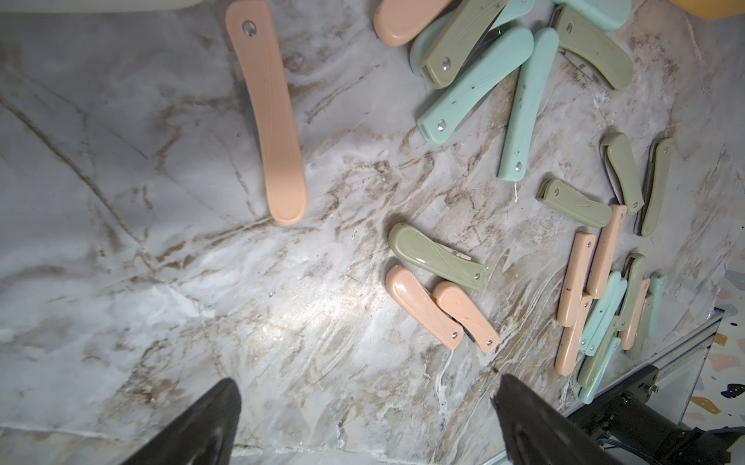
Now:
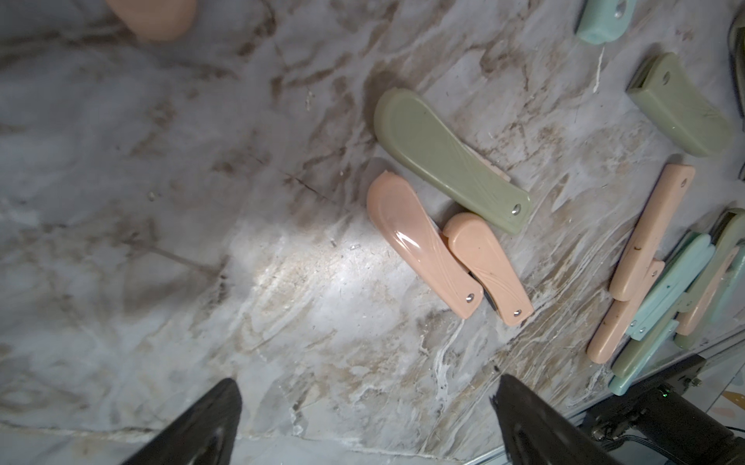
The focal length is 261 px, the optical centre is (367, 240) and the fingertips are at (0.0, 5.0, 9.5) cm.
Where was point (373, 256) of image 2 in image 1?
[389, 314]
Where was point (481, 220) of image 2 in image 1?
[455, 285]
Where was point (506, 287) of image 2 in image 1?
[478, 326]
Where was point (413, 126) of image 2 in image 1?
[411, 242]
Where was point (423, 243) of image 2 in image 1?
[421, 303]
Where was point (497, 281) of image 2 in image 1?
[471, 322]
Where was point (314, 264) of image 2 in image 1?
[354, 322]
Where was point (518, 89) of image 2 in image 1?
[469, 209]
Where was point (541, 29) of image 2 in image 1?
[477, 178]
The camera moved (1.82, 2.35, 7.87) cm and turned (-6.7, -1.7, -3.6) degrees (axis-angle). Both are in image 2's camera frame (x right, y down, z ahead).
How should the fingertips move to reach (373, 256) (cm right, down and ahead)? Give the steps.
In image 1: (389, 314)
Lens distortion: small, but non-square pixels can throw off triangulation
Depth by eye: about 13.1 cm
Right of the camera = (x - centre x) * depth / focal length = (373 - 367) * 13.1 / 261 = 0.3 cm
Down from the camera = (y - centre y) * depth / focal length = (256 - 240) * 13.1 / 261 = 0.8 cm
Offset = (right, down, depth) - fingertips = (0.3, 0.8, 13.1) - (0.0, 5.0, 9.5) = (0.3, -4.2, 3.6) cm
Would the fingertips close on that exact spot? no
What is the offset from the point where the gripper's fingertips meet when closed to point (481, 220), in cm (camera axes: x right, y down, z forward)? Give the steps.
In image 1: (455, 285)
Lens distortion: small, but non-square pixels can throw off triangulation
Depth by eye: about 13.2 cm
Right of the camera = (x - centre x) * depth / focal length = (481 - 367) * 13.2 / 261 = 5.8 cm
Down from the camera = (y - centre y) * depth / focal length = (220 - 240) * 13.2 / 261 = -1.0 cm
Offset = (right, down, depth) - fingertips = (5.8, -1.0, 13.2) - (0.0, 5.0, 9.5) = (5.8, -6.0, 3.7) cm
Would the fingertips close on that exact spot? no
